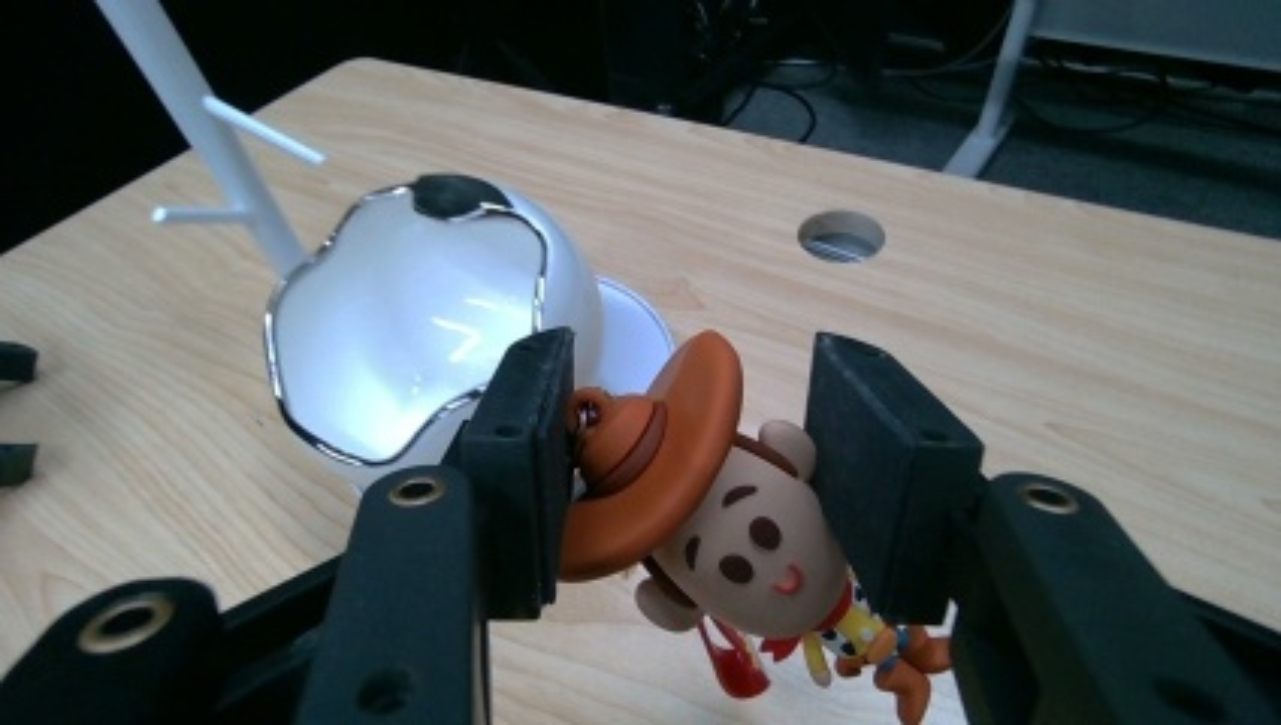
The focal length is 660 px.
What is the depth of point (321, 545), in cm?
29.0
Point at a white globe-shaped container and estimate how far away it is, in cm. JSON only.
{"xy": [445, 273], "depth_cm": 30.8}
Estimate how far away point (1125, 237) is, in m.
0.356
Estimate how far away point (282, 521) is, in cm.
30.2
